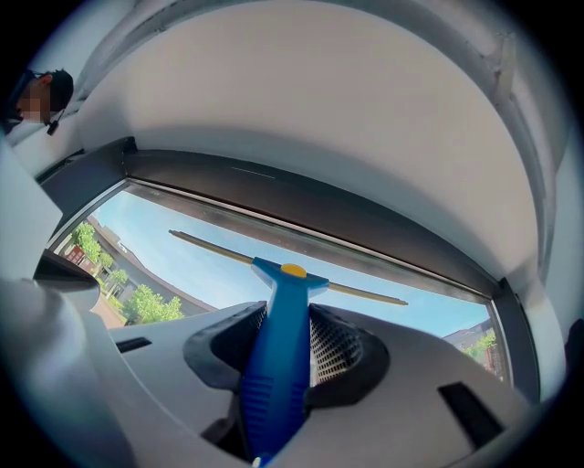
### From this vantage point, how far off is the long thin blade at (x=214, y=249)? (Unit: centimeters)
14.3 cm

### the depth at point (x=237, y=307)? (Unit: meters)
0.085 m

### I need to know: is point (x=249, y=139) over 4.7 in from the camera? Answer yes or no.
yes

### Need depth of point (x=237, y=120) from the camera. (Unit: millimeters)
179 mm

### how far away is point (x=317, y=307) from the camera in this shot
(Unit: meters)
0.089 m

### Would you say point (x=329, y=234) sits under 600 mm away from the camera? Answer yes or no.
yes

